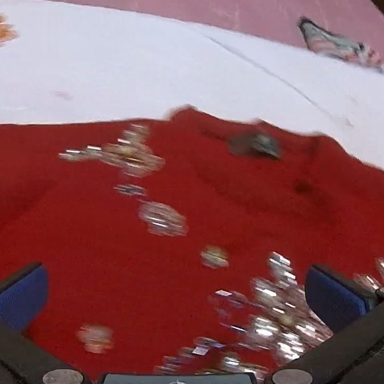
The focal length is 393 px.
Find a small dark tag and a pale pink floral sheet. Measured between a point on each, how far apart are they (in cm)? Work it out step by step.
Small dark tag: at (254, 146), depth ≈ 30.9 cm
Pale pink floral sheet: at (53, 62), depth ≈ 35.3 cm
Difference in the image plane ≈ 20.0 cm
Depth difference = 35.3 − 30.9 = 4.4 cm
Distance = √(difference in the image plane² + depth difference²) = √(20.0² + 4.4²) = 20.5 cm
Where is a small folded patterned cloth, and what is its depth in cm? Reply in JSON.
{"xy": [338, 44], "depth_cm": 99.6}
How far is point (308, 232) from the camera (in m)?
0.26
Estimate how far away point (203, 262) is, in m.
0.23
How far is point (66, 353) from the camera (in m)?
0.18
